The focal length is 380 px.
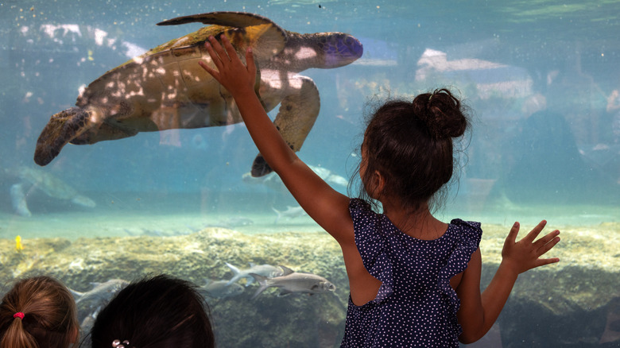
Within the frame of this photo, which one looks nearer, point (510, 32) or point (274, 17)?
point (274, 17)

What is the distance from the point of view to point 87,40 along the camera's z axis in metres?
8.77

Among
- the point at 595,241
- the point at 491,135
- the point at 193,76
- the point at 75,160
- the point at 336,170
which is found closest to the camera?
the point at 193,76

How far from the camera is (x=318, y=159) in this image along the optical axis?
20.4 metres

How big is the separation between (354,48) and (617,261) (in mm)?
4958

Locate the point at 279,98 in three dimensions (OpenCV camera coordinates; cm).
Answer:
(-14, -35, 176)

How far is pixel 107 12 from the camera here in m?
7.80

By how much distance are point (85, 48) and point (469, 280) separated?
1019 centimetres

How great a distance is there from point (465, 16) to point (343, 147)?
30.7 ft

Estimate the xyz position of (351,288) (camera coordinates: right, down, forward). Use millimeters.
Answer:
(117, 321, 1057)

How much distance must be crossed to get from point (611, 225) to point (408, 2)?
5.70 meters

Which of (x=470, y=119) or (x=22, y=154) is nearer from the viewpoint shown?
(x=470, y=119)

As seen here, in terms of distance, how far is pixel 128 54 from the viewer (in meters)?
8.52

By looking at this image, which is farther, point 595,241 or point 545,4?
point 545,4

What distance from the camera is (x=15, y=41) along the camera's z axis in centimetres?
813

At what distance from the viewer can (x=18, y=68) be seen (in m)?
8.16

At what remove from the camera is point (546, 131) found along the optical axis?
21.0m

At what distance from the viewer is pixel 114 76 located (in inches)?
63.9

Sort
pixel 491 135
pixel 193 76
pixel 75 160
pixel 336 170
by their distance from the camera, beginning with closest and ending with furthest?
pixel 193 76
pixel 75 160
pixel 491 135
pixel 336 170

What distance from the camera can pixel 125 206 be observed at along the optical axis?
273 inches

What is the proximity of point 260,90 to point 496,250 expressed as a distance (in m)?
4.62

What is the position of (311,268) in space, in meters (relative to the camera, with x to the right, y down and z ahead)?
(0.02, 1.20, 4.82)

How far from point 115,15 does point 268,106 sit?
830 centimetres
